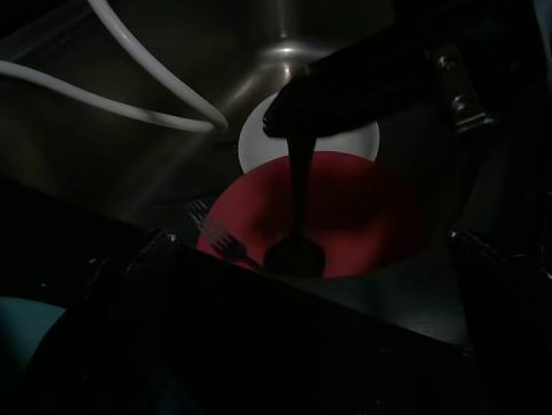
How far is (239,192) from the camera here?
1.218 feet

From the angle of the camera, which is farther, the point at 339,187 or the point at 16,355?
the point at 339,187

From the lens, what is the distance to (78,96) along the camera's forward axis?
0.32 m

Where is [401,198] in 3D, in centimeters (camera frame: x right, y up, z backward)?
(9.6, 0.8, -35.1)

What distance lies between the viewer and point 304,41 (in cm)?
56.2

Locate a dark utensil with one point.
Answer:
[299,202]

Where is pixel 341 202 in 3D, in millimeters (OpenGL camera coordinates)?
(50, 4, -355)

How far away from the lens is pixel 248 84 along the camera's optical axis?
1.709 feet

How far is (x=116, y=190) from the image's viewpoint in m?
0.41

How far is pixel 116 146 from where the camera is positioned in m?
0.40

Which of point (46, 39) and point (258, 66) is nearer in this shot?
point (46, 39)

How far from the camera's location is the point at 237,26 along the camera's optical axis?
498 mm

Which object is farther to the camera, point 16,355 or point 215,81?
point 215,81

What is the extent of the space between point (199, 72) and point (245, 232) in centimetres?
20.4

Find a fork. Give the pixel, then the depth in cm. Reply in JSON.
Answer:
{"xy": [216, 234], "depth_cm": 34.7}

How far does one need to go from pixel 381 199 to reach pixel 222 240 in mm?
125

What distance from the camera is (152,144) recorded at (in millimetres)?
430

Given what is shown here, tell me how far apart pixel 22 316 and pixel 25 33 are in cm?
29.7

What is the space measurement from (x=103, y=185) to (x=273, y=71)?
0.832 feet
